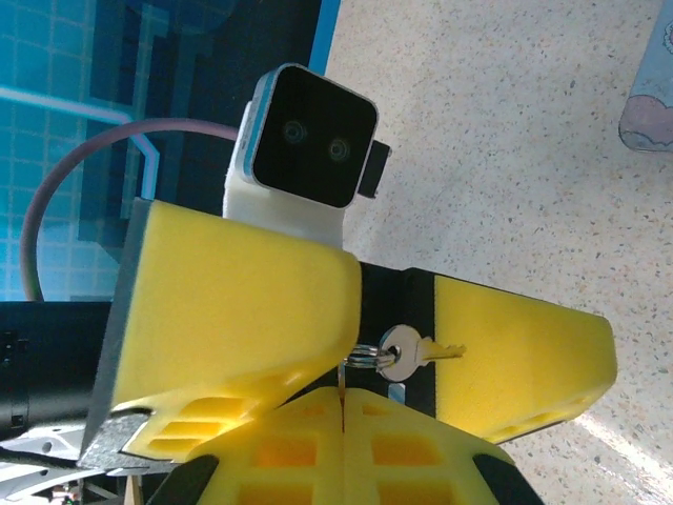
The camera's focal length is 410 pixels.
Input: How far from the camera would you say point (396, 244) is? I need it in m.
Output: 0.443 m
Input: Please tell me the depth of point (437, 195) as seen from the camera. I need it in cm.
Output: 39.8 cm
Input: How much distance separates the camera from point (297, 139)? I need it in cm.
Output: 14.5 cm
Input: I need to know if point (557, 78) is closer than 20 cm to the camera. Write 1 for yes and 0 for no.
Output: 0
